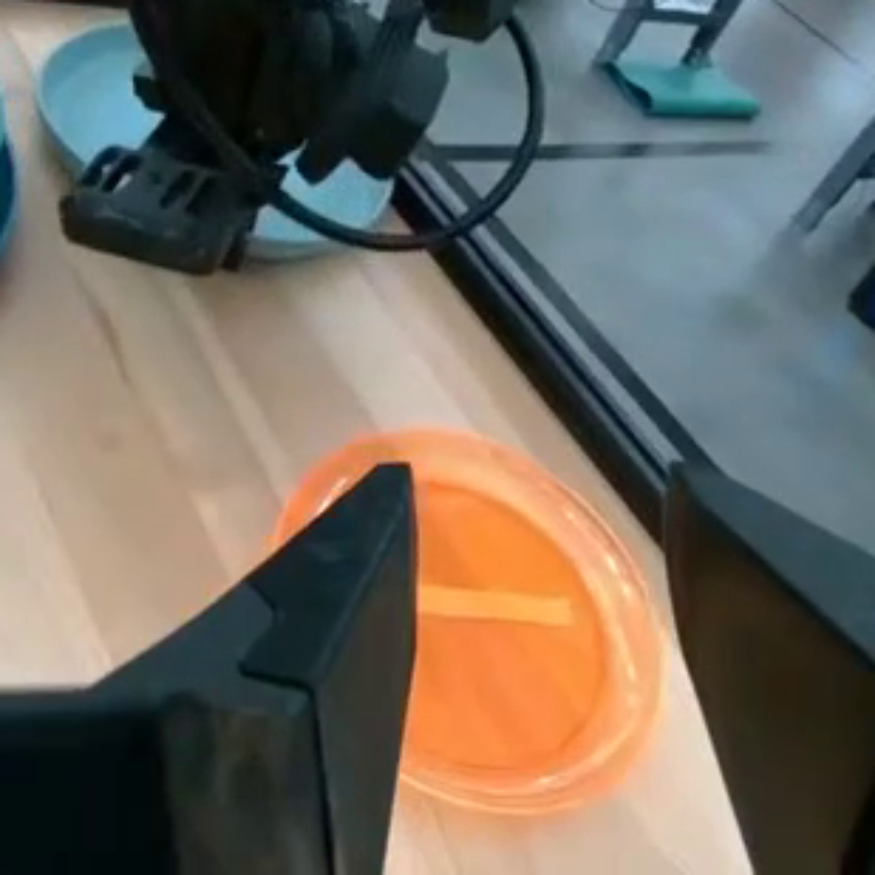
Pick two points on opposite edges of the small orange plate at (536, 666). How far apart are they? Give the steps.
Real size ≈ 15.7 cm
Edges: (387, 433), (589, 797)
Size in pixels = √((589 − 387)² + (797 − 433)²) = 416 px
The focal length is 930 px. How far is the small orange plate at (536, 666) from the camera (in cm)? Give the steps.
Depth = focal length × real size ÷ size in pixels = 930 × 15.7 ÷ 416 = 35.1 cm
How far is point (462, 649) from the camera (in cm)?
33.5
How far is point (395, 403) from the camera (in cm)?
41.0
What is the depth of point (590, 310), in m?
2.345
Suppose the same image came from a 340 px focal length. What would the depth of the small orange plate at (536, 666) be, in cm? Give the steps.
Depth = focal length × real size ÷ size in pixels = 340 × 15.7 ÷ 416 = 12.8 cm
